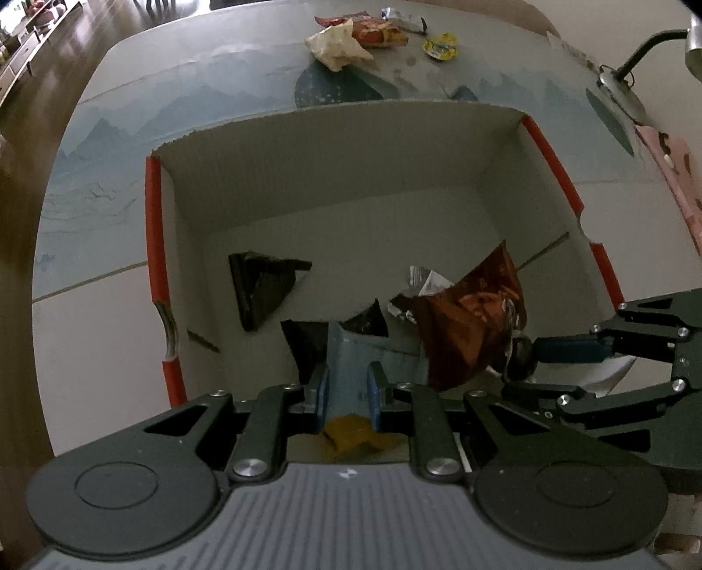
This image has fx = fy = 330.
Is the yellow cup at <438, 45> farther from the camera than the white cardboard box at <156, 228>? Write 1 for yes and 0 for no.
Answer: 1
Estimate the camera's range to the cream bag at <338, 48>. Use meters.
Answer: 0.311
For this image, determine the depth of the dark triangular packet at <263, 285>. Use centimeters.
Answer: 21.6
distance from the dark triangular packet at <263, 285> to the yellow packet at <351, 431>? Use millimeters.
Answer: 112
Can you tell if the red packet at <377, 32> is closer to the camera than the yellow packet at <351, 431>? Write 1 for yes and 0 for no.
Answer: 0
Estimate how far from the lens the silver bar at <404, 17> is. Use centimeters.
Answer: 39.1
